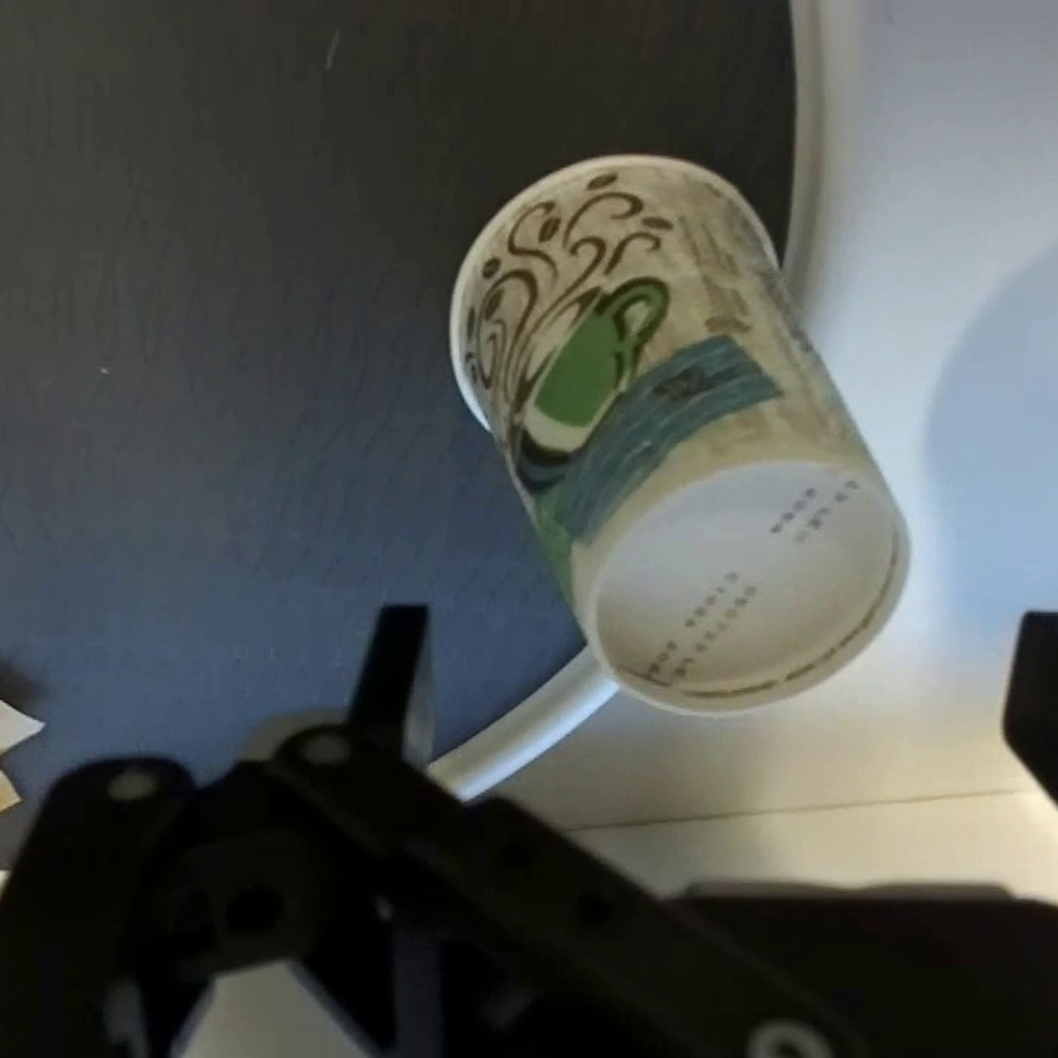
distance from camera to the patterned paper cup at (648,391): 19.8 cm.
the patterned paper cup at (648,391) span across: 6.4 cm.
